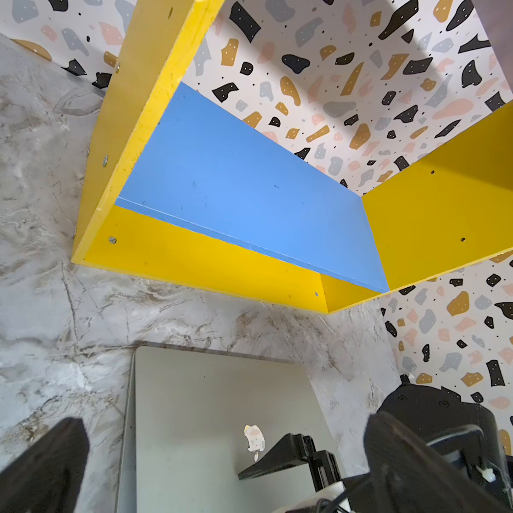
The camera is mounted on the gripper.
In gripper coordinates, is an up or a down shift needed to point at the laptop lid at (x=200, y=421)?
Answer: down
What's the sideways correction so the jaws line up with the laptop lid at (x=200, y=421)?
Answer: 3.3 centimetres to the left
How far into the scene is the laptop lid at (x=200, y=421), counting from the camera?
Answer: about 35.9 centimetres
